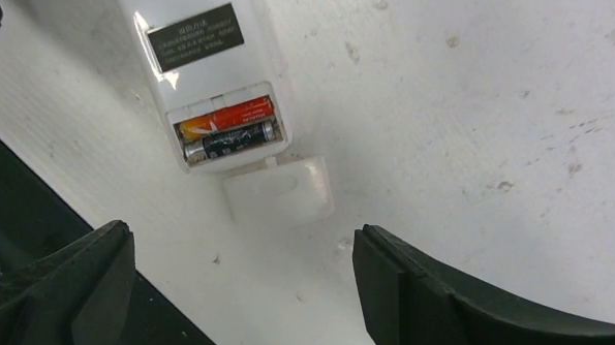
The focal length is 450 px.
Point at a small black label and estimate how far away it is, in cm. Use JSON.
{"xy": [205, 34], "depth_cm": 18.3}
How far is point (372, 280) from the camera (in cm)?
12.8
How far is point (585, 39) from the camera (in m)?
0.198
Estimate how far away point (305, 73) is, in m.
0.206
